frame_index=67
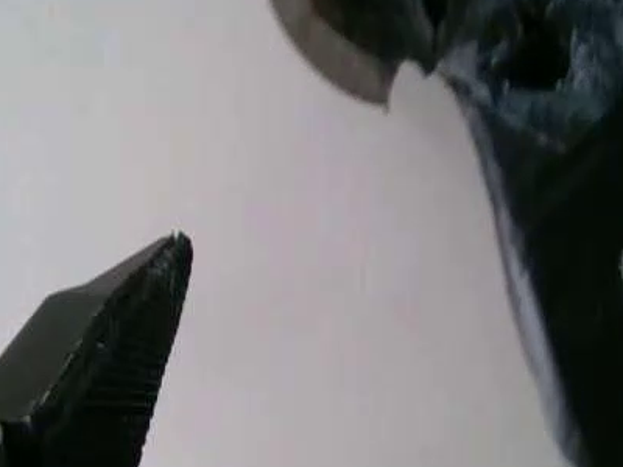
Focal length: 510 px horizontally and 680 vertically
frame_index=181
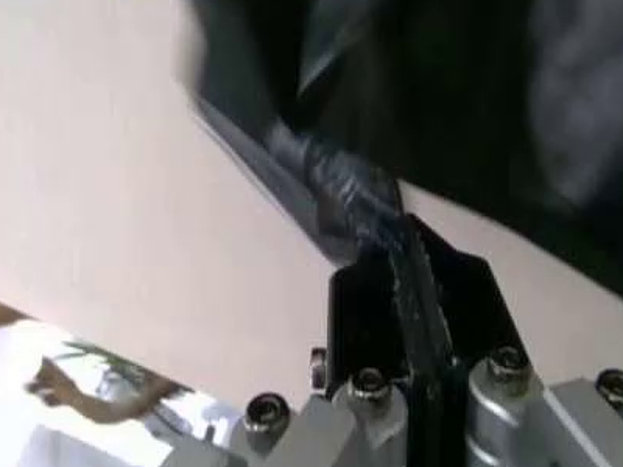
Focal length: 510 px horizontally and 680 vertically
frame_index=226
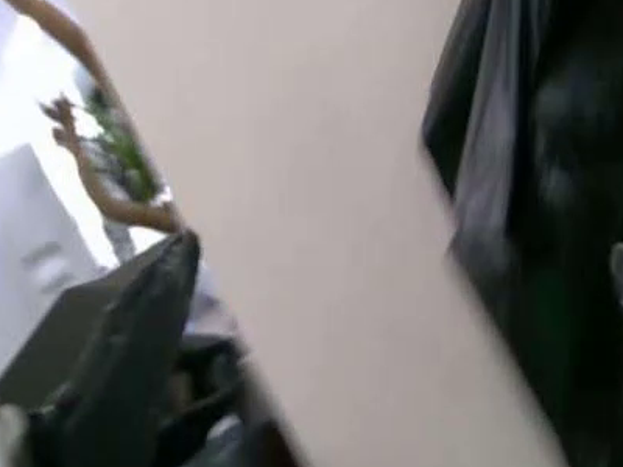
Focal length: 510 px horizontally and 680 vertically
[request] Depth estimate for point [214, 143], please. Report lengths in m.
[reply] That's 0.585 m.
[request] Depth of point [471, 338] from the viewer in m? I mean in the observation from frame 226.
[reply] Depth: 0.476 m.
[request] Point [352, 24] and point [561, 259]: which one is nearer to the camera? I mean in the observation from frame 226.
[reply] Point [561, 259] is closest.
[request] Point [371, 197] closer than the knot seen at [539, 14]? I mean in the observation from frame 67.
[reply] No.
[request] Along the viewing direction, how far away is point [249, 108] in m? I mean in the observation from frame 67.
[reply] 0.271 m.
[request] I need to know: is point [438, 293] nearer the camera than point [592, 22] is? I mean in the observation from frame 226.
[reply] No.
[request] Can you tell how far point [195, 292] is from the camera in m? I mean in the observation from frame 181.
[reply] It's roughly 0.549 m from the lens.
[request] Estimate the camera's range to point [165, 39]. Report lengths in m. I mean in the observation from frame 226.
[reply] Point [165, 39] sits about 0.566 m away.
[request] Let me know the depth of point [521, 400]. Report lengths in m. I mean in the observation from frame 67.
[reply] 0.314 m from the camera.
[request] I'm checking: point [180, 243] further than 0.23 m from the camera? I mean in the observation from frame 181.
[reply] Yes.
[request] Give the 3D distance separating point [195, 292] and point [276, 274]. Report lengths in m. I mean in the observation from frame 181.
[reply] ~0.101 m
